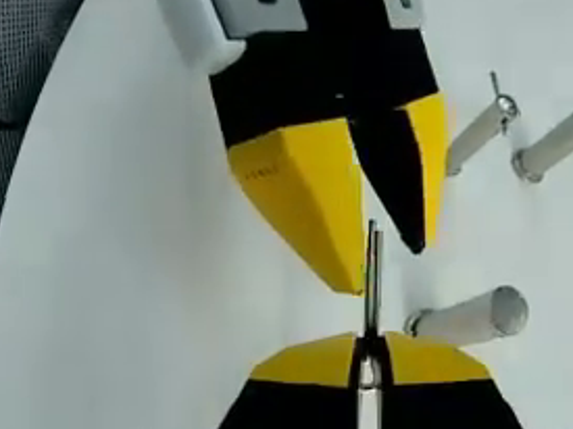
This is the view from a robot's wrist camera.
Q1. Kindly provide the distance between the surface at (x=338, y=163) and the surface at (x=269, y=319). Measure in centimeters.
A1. approx. 11.0 centimeters

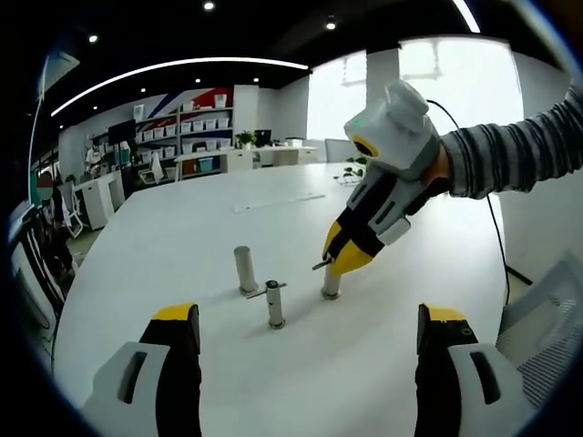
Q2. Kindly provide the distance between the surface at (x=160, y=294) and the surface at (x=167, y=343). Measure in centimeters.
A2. approx. 21.4 centimeters

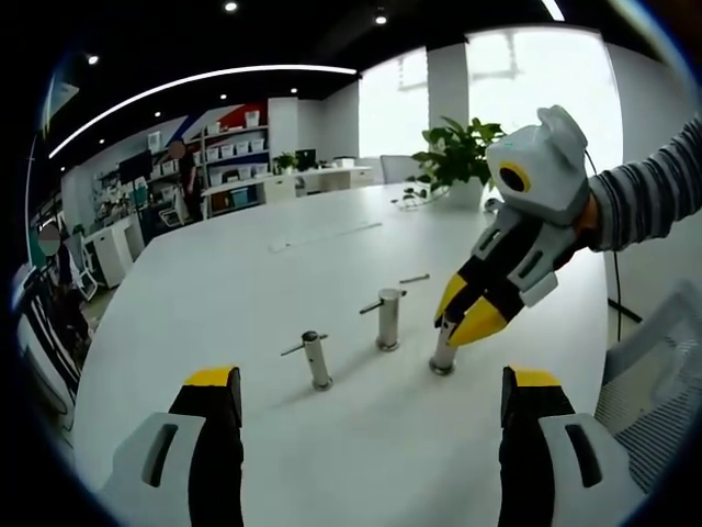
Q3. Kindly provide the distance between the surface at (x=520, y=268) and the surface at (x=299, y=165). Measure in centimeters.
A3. approx. 384.8 centimeters

